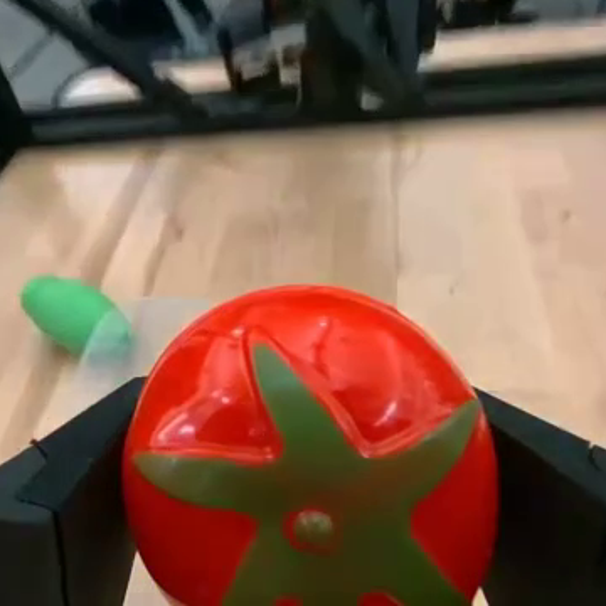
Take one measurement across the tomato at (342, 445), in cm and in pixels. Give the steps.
True size ≈ 4.9 cm
Opposite edges: (125, 445), (494, 445)
Apparent size = 494 - 125 = 369 px
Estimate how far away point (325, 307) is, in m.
0.08
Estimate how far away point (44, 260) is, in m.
0.48
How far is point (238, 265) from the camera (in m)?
0.43
